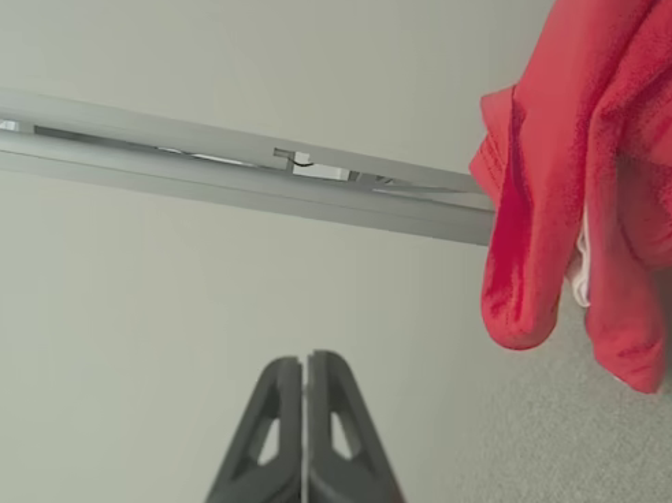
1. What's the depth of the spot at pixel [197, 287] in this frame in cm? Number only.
72.5
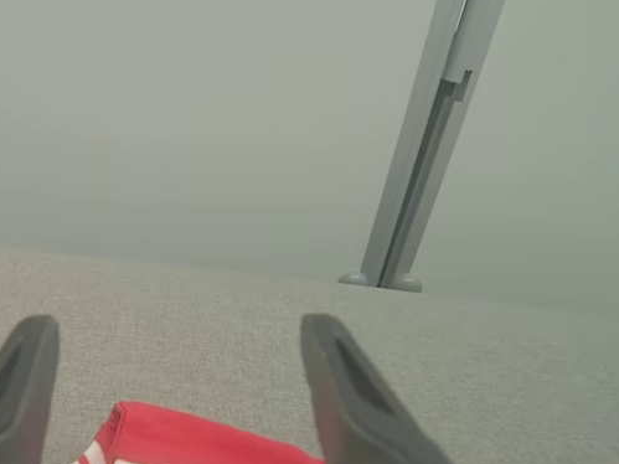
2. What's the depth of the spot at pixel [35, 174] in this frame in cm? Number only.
66.7
